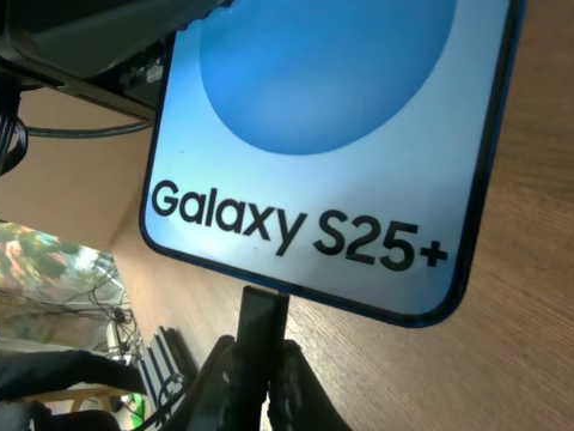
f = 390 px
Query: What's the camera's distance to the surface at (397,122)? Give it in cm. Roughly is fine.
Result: 7 cm.
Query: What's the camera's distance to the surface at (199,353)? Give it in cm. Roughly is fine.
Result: 44 cm.
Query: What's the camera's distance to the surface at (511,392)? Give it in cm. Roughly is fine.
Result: 23 cm.
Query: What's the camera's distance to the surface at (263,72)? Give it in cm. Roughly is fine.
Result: 8 cm.
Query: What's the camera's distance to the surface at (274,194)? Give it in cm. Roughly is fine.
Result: 8 cm.
